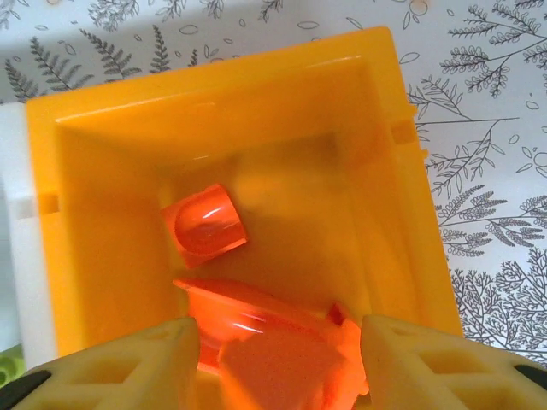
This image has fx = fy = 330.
How much distance separates the camera from the orange bin near [85, 214]? 11 cm.
Kindly provide the distance between the orange bin near [85, 214] and the blurred orange brick near [282, 359]. 8 cm.
farther from camera: the surface at [388, 137] or the surface at [508, 175]? The surface at [508, 175].
